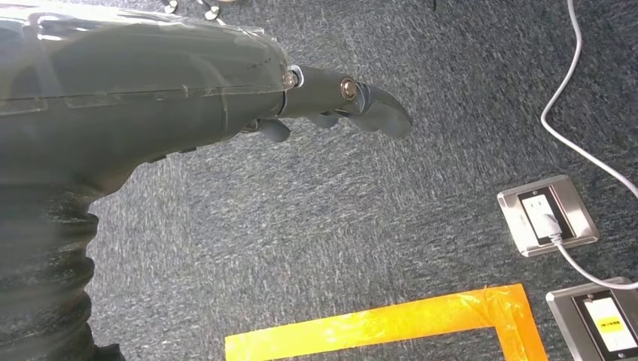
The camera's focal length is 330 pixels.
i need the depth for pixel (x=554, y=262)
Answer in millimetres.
497mm
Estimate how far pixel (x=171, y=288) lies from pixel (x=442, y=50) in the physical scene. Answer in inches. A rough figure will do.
31in
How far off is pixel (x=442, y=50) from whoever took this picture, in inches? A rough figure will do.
25in
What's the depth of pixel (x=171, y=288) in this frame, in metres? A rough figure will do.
0.75m
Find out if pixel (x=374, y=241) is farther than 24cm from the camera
yes
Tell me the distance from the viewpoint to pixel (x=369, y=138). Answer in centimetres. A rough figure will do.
66cm
